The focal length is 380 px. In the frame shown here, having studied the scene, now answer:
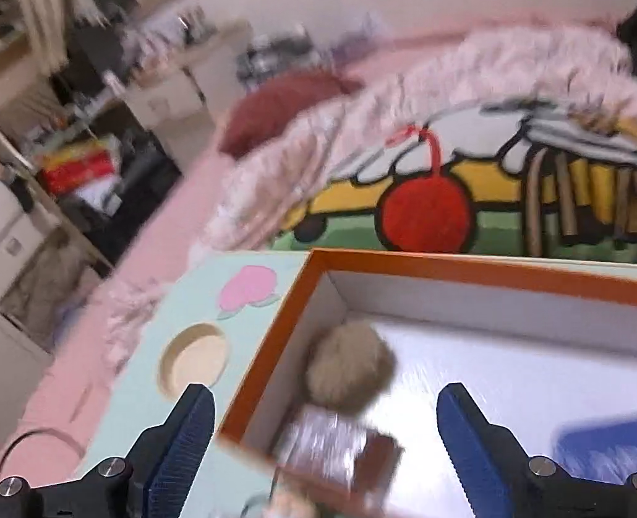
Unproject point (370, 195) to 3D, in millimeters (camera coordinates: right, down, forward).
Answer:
(43, -53, 309)

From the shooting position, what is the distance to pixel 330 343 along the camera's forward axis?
0.798 ft

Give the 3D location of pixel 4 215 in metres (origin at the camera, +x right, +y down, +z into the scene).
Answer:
(-1.417, -0.236, 1.266)

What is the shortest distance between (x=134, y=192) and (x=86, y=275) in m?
0.529

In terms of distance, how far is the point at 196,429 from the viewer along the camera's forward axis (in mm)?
88

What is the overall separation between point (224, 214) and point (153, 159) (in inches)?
45.70

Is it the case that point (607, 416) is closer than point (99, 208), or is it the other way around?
point (607, 416)

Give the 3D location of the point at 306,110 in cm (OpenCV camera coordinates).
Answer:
(-3.1, -38.2, 91.8)

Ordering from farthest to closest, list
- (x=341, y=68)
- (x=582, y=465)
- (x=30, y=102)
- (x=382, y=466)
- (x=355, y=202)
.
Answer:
(x=30, y=102), (x=341, y=68), (x=355, y=202), (x=382, y=466), (x=582, y=465)

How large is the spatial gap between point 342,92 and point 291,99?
0.591 feet

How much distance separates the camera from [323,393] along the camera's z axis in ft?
0.740

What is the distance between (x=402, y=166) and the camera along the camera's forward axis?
0.303m

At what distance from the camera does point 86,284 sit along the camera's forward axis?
5.324ft

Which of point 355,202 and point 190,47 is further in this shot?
point 190,47

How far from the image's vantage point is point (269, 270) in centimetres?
34.6

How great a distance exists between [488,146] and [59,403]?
0.912m

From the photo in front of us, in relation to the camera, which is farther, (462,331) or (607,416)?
(462,331)

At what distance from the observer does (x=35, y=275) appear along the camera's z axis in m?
1.410

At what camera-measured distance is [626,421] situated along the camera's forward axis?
14.3 cm

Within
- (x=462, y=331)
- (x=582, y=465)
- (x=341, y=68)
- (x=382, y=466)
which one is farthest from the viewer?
(x=341, y=68)

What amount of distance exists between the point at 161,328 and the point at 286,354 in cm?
18.5

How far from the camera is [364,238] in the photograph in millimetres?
300

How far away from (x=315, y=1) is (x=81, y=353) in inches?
55.24
